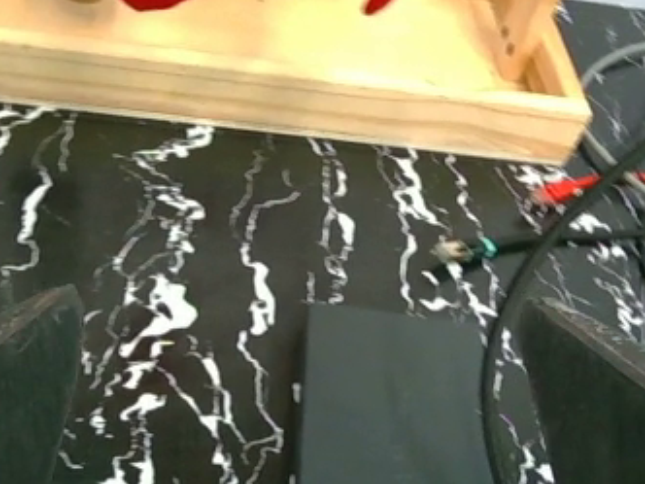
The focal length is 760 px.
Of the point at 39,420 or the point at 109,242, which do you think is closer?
the point at 39,420

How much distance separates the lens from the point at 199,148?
1.716 ft

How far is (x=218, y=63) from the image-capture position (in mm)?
506

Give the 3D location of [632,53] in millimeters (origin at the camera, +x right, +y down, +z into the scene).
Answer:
(293, -179, 711)

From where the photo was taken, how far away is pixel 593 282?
508 mm

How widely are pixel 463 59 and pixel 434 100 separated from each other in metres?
0.132

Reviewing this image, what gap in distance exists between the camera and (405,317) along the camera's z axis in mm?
428

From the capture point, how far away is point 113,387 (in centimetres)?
39.6

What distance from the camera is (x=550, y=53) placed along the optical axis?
0.590m

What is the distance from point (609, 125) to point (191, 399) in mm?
423

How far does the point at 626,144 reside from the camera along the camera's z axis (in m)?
0.617

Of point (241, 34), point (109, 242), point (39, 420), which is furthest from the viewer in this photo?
point (241, 34)

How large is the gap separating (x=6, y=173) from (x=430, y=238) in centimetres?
27.7

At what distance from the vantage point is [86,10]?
0.593m

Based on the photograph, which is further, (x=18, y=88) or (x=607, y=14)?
(x=607, y=14)

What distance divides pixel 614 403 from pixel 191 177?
420 millimetres

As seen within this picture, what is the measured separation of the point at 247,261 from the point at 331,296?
0.182 feet

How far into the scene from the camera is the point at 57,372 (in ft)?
0.442

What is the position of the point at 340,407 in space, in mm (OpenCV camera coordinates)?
(9, 83, 384)

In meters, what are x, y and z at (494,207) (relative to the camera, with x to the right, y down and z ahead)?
(0.122, -0.025, 0.539)

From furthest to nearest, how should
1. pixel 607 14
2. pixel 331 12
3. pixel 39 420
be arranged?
1. pixel 607 14
2. pixel 331 12
3. pixel 39 420

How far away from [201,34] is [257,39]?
0.045 meters
